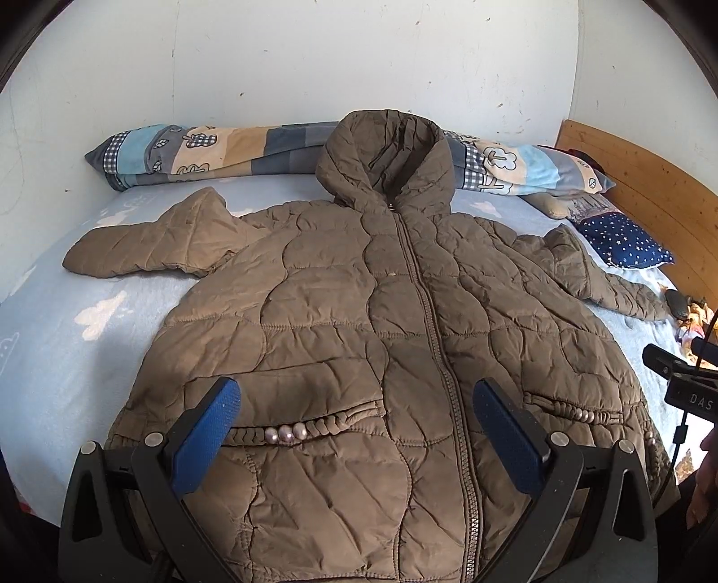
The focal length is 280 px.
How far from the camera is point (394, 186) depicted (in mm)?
555

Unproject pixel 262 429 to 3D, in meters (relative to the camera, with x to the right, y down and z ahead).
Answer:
(-0.060, 0.083, 0.155)

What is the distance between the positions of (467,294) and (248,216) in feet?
1.159

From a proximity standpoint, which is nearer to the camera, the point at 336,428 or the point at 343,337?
the point at 336,428

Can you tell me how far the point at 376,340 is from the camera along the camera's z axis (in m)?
0.226

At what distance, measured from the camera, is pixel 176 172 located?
608 millimetres

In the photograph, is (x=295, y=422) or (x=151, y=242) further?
(x=151, y=242)

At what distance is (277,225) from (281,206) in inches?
2.99

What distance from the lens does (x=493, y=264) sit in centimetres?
34.4

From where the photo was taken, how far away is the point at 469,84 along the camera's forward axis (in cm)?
87.5

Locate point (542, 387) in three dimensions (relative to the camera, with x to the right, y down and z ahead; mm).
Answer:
(159, 75, 191)

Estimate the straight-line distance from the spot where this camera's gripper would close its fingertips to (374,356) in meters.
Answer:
0.083

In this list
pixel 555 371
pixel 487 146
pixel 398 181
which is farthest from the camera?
pixel 487 146

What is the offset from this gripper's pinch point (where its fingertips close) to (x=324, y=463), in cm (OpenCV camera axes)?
(-1.9, 6.3, 1.2)

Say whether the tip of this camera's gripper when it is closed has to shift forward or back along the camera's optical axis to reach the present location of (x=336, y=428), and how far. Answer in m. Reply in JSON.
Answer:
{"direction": "forward", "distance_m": 0.029}

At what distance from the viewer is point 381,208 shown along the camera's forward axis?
0.449 meters

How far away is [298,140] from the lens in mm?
654

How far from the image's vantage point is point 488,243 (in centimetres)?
40.2

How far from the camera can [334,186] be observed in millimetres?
467

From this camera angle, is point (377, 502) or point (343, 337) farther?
point (343, 337)

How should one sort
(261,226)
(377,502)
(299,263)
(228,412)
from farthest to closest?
(261,226) → (299,263) → (377,502) → (228,412)

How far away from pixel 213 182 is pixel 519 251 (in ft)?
2.499

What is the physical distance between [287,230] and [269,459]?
30.4 centimetres

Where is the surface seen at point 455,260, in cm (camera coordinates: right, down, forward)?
(13.1, -5.2, 34.9)

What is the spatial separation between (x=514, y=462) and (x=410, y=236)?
362 mm

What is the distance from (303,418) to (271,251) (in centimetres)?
21.9

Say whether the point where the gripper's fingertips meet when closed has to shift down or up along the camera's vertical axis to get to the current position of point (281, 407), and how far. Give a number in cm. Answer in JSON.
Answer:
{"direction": "down", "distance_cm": 3.6}
